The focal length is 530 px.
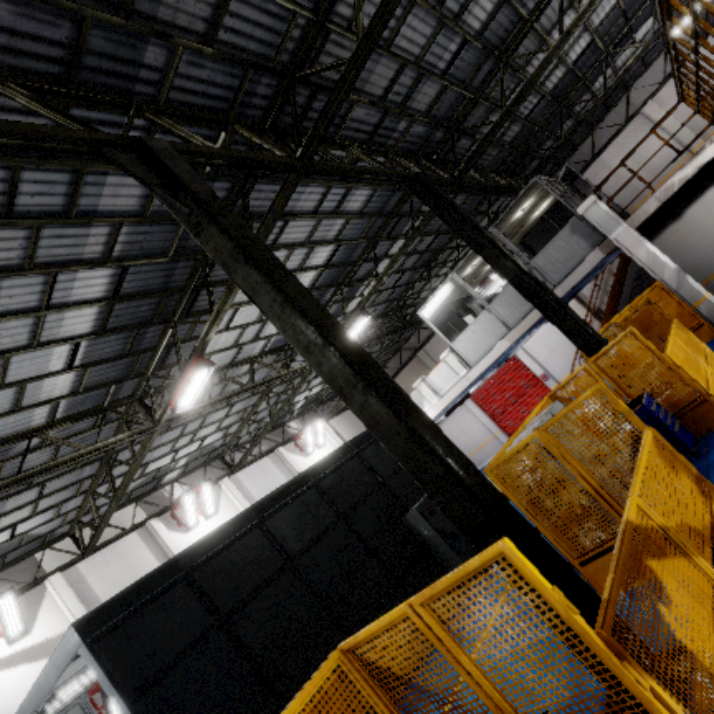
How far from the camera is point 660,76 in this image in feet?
85.9

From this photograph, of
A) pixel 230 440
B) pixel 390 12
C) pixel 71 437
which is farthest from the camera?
pixel 230 440

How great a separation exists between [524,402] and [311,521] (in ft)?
76.6

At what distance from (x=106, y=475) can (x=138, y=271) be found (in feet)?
28.9

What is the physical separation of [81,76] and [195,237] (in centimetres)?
258

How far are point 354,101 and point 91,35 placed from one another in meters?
6.00

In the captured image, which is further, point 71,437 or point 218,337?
point 218,337

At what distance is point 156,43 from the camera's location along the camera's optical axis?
715 centimetres

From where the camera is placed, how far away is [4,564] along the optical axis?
602 inches

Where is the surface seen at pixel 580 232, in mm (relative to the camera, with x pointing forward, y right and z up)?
(17891, 6921, 3772)

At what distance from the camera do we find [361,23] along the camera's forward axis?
8592 mm

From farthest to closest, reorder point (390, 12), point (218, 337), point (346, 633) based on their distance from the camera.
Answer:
point (218, 337), point (346, 633), point (390, 12)

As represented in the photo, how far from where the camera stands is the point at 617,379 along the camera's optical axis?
10412mm

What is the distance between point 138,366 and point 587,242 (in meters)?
14.1

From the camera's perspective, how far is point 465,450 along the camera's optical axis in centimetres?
3433

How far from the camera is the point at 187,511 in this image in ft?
65.2

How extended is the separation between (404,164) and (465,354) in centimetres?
853

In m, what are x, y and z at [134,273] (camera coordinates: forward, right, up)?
(10.07, -4.33, 1.57)

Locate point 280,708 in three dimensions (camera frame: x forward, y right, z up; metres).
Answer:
(8.00, -1.26, -5.75)

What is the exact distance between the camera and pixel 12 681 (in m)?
13.3

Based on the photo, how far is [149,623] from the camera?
7734 millimetres

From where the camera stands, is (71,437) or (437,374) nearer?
(71,437)

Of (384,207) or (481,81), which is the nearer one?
(481,81)
